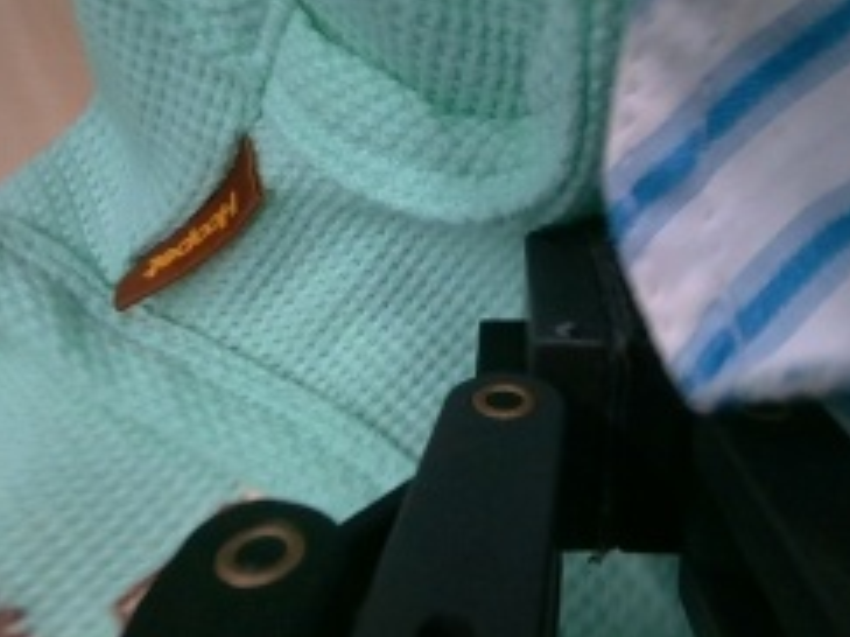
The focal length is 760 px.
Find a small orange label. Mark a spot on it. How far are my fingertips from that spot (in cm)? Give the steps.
Where the fingertips would meet: at (569, 264), depth ≈ 11.2 cm
Small orange label: at (208, 229), depth ≈ 12.5 cm
Forward = object depth − fingertip depth = 12.5 − 11.2 = 1.3 cm
Right of the fingertips ≈ -5.8 cm
Down from the fingertips ≈ -0.5 cm
Total distance = √(forward² + right² + down²) = √(1.3² + (-5.8)² + (-0.5)²) = 6.0 cm
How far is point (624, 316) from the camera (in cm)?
7.4
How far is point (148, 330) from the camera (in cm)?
12.2
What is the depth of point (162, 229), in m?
0.13
